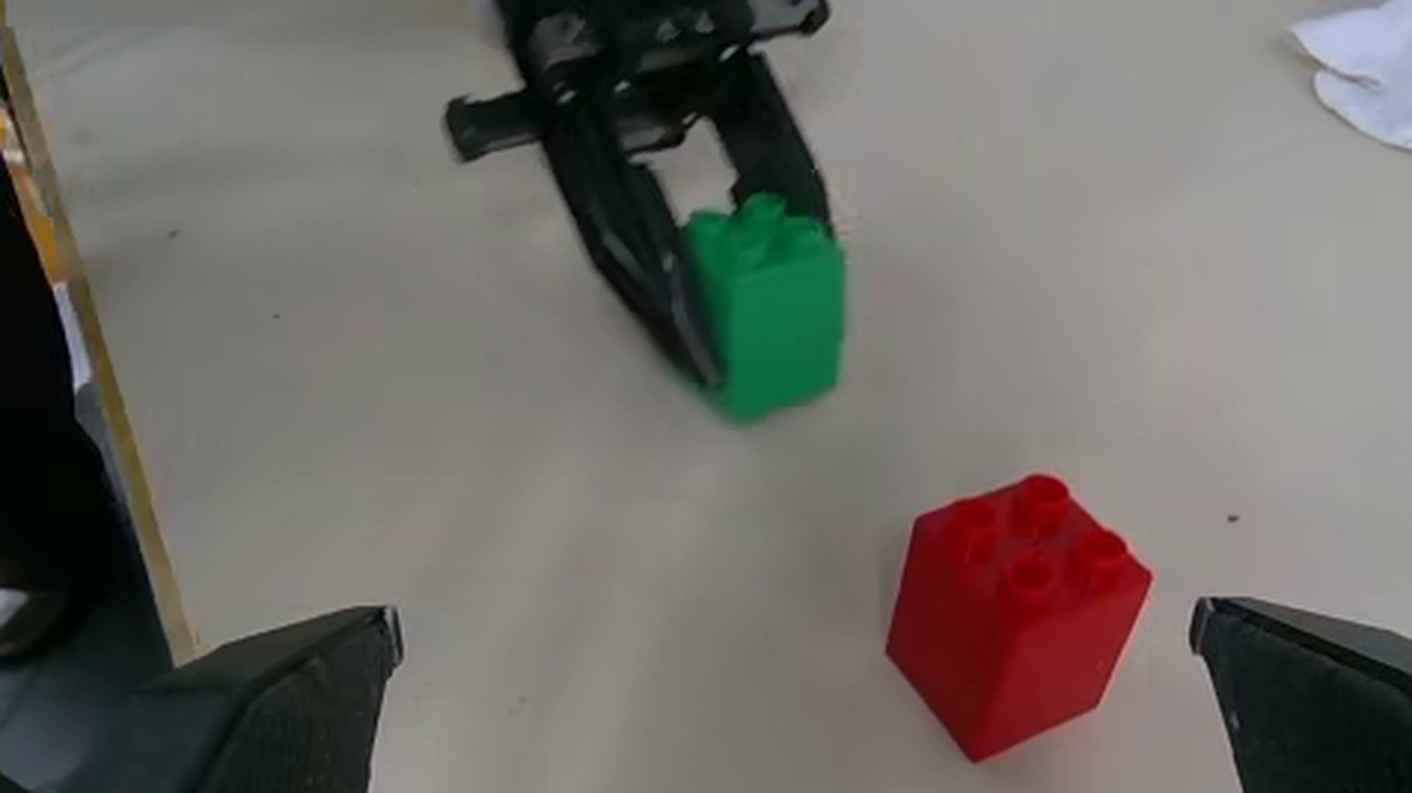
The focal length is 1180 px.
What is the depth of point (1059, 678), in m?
0.210
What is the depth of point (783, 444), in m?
0.279
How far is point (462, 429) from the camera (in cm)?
27.7
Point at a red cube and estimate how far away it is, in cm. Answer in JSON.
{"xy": [1021, 595], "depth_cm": 19.4}
